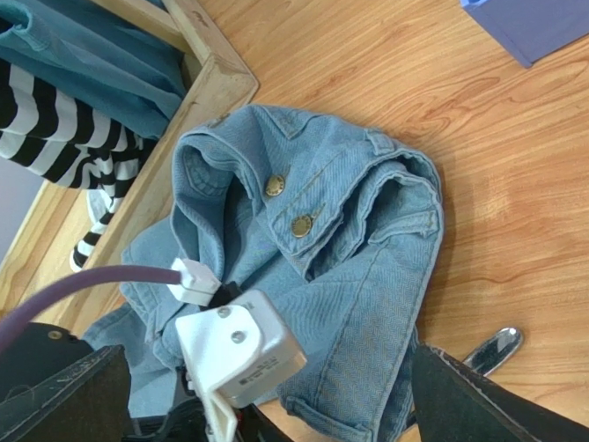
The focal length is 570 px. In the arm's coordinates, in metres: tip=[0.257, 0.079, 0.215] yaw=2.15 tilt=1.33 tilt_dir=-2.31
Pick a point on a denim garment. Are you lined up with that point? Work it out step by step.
Denim garment: pixel (342, 276)
Spot straight below the gripper: (565, 418)
Error right in the picture ~ -0.105 m
Error up in the picture ~ 0.094 m
Picture right, in the arm's axes = (cos(yaw), sin(yaw)) = (cos(2.15), sin(2.15)) = (-0.547, 0.837)
Picture up, in the arm's axes = (-sin(yaw), cos(yaw)) = (-0.837, -0.547)
Move = error right * picture right + error up * picture up = -0.105 * (-0.547, 0.837) + 0.094 * (-0.837, -0.547) = (-0.021, -0.139) m
Target = tip + move = (0.257, 0.079) + (-0.021, -0.139) = (0.236, -0.060) m
Distance to move = sqrt((-0.021)**2 + (-0.139)**2) = 0.141 m
Lined up (within 0.02 m)? 0.141 >= 0.02, so no
